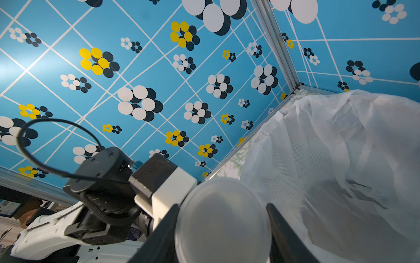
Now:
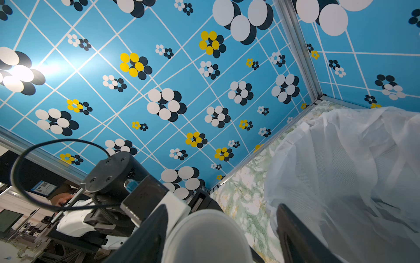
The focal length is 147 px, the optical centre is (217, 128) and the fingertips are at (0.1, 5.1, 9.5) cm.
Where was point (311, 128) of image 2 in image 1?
[285, 117]
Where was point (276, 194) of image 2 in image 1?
[253, 188]
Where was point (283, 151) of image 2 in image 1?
[258, 143]
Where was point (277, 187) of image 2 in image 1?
[254, 180]
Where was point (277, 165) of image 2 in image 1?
[252, 158]
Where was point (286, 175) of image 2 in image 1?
[263, 167]
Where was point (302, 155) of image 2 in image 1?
[278, 145]
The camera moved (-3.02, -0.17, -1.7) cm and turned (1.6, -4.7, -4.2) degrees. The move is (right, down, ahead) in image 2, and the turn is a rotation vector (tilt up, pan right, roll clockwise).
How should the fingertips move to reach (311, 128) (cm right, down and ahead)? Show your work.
In image 1: (285, 117)
Lens distortion: small, but non-square pixels can throw off triangulation
Depth by eye ≈ 27.9 cm
Right of the camera ≈ 17.7 cm
Down from the camera ≈ -0.1 cm
Offset = (right, down, depth) − fingertips = (17.7, -0.1, 27.9) − (0.1, 5.1, 9.5) = (17.6, -5.2, 18.4) cm
Is that point where the fingertips would close? no
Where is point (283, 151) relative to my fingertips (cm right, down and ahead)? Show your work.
In image 1: (258, 143)
Lens distortion: small
Corrected for the turn = (258, 143) rotated by (-1.6, 4.7, 4.2) degrees = (270, 151)
Parallax in x = 270 − 283 = -13 px
Pixels from centre = 270 − 217 = 53 px
Depth = (focal length × move right − pixels from centre × move ahead) / parallax = (147 × (-3.02) − 53 × (-1.7)) / (-13) = (-443.94 − (-90.1)) / (-13) = -353.84 / (-13) = 27.2 cm
Right of the camera ≈ 12.1 cm
Down from the camera ≈ 3.9 cm
Offset = (right, down, depth) − fingertips = (12.1, 3.9, 27.2) − (0.1, 5.1, 9.5) = (12.0, -1.2, 17.7) cm
Is that point where the fingertips would close? no
